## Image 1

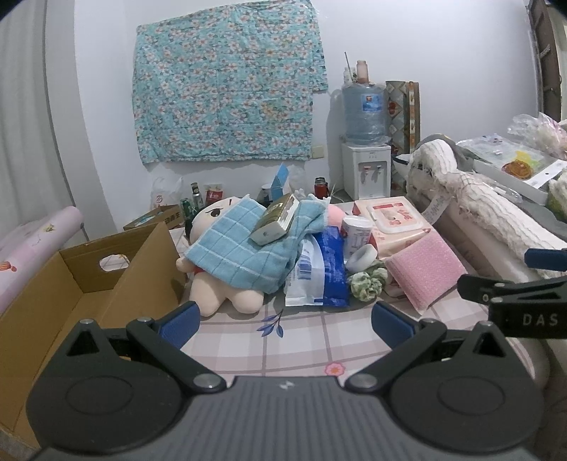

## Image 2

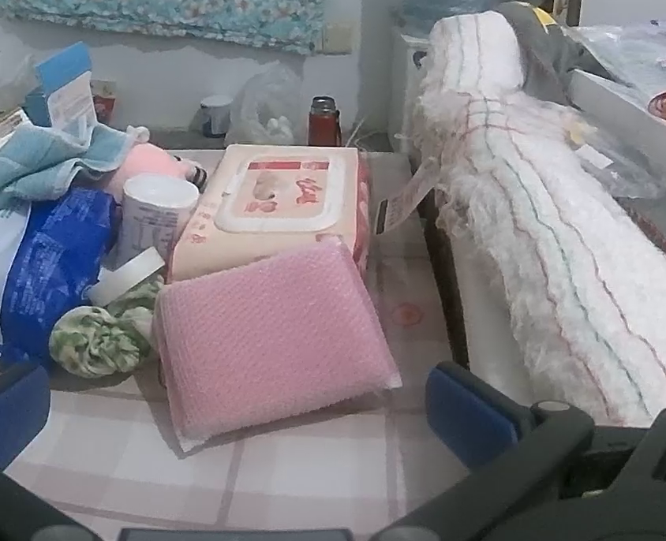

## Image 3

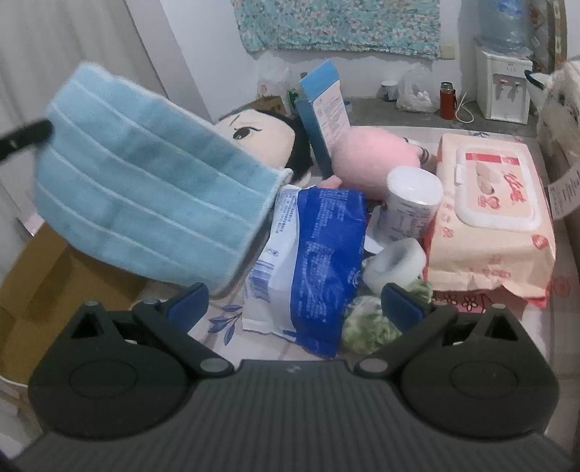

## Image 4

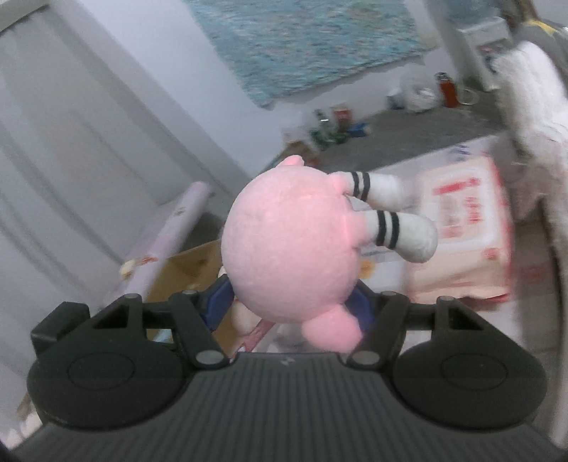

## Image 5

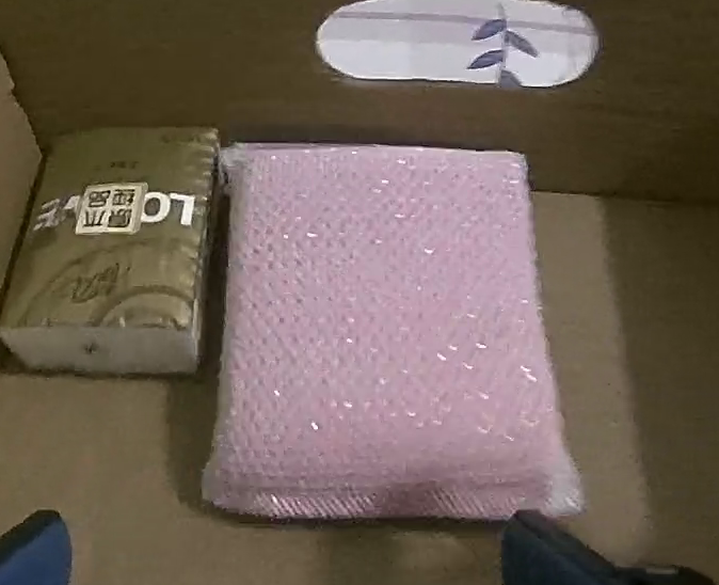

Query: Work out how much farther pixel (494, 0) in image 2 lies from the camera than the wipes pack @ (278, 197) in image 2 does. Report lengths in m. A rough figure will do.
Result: Roughly 1.10m.
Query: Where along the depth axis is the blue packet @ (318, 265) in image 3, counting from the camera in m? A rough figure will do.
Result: Roughly 0.19m.
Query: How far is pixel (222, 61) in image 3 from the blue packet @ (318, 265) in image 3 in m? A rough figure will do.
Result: Roughly 1.67m.
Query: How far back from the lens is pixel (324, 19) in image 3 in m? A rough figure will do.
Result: Roughly 1.25m.
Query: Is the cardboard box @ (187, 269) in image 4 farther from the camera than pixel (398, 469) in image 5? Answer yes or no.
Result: Yes.
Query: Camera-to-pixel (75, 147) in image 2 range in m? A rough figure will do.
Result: Roughly 0.34m.
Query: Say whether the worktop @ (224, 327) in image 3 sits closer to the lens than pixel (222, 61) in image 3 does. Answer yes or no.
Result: Yes.
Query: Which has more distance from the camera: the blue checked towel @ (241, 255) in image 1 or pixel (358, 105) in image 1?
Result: Pixel (358, 105) in image 1.
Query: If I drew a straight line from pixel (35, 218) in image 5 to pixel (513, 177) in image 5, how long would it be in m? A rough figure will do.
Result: Roughly 0.14m.
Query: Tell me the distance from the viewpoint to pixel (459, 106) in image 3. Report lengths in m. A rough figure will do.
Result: Roughly 1.20m.
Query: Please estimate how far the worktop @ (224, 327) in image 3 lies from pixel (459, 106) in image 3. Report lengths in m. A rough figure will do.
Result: Roughly 1.56m.
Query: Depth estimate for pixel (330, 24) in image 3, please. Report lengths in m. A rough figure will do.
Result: Roughly 1.26m.
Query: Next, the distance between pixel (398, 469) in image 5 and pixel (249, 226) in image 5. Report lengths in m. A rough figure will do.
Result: Roughly 0.08m.
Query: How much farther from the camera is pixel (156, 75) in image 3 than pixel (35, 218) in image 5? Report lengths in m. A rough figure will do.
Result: 1.09m.
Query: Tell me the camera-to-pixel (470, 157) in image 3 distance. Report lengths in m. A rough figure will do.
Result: Roughly 0.23m.
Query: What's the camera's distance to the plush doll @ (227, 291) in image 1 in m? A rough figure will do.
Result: Roughly 0.35m.
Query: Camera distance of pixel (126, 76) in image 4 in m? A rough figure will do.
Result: Roughly 1.30m.
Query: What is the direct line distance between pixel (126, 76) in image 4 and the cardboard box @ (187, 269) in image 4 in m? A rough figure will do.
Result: Roughly 1.47m.
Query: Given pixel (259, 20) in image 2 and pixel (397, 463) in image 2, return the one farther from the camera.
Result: Pixel (259, 20) in image 2.
